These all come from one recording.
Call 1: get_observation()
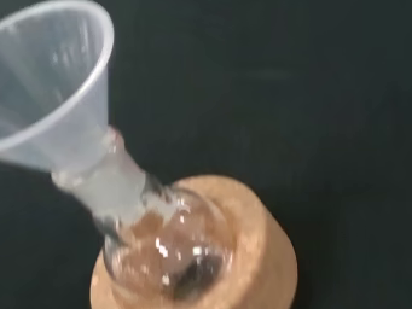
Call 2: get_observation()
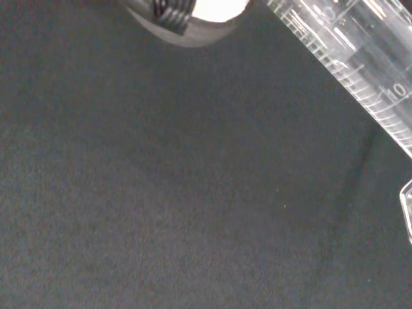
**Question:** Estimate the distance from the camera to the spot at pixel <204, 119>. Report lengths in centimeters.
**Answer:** About 27.0 centimeters.

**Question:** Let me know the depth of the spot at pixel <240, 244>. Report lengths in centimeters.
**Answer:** About 27.9 centimeters.

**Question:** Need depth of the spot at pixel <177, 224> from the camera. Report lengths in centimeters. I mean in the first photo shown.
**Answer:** About 26.9 centimeters.

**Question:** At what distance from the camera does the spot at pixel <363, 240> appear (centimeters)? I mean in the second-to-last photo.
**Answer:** About 28.7 centimeters.

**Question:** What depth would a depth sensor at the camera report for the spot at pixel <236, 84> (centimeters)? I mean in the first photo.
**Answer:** About 39.3 centimeters.

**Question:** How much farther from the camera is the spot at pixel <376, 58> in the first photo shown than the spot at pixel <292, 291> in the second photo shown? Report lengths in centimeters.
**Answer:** 6.8 centimeters.

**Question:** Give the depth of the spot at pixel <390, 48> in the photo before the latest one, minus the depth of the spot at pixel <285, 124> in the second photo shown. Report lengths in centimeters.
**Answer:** 7.8 centimeters.

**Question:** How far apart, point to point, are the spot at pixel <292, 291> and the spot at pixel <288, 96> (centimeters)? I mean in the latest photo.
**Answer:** About 14.0 centimeters.

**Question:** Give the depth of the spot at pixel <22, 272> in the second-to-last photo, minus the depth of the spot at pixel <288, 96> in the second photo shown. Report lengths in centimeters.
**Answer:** 10.4 centimeters.

